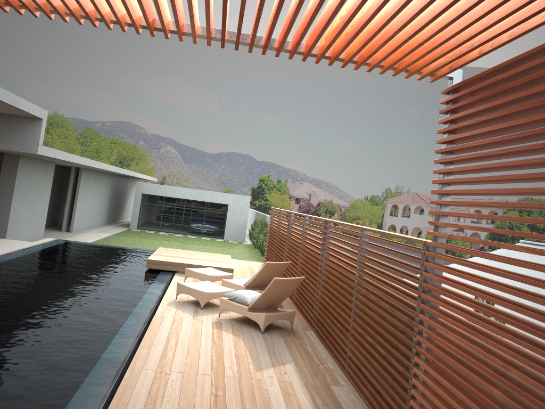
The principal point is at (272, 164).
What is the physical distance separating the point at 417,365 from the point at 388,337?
1.76 feet

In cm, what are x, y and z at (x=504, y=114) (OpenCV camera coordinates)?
(151, -33, 306)

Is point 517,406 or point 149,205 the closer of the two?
point 517,406

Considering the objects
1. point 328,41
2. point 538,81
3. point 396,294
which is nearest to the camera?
point 538,81

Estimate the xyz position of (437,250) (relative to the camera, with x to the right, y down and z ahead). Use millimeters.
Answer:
(1339, 689, 3811)

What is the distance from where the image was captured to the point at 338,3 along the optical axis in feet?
8.97

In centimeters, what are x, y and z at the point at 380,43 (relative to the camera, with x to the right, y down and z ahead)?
(76, -85, 331)

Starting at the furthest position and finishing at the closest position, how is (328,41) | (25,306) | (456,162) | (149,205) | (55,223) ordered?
(149,205) > (55,223) > (25,306) > (456,162) > (328,41)

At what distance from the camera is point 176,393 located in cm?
443

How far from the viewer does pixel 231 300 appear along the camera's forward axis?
746 cm

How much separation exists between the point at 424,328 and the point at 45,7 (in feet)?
12.5

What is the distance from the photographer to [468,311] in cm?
330

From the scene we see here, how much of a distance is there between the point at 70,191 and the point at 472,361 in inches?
836

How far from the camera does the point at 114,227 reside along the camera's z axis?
89.1 feet

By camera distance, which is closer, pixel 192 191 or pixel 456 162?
pixel 456 162

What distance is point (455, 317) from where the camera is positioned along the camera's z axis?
138 inches

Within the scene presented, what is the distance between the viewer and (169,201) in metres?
28.0

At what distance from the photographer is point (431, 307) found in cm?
376

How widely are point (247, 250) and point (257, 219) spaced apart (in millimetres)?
3754

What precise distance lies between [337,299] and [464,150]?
3416 millimetres

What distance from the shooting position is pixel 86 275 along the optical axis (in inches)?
367

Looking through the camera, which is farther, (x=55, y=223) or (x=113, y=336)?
(x=55, y=223)

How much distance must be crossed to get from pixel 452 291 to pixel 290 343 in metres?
3.44
